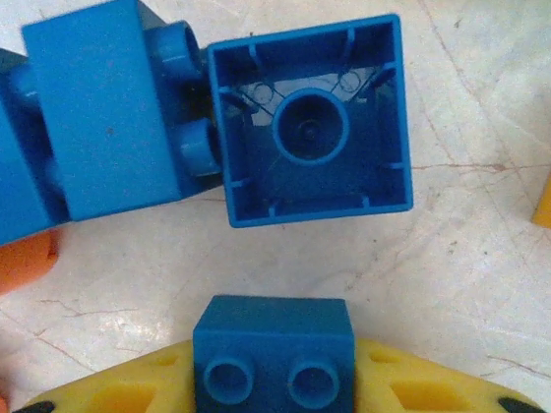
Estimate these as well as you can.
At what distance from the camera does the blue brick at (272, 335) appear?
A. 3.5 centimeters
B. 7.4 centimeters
B
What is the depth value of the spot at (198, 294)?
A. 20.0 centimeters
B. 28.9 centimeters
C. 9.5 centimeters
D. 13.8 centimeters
C
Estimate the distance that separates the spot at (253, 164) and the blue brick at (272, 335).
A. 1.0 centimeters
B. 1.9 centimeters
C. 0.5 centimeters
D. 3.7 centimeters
D
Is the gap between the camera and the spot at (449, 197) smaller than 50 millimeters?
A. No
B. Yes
A
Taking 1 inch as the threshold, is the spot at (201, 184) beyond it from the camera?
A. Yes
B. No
A
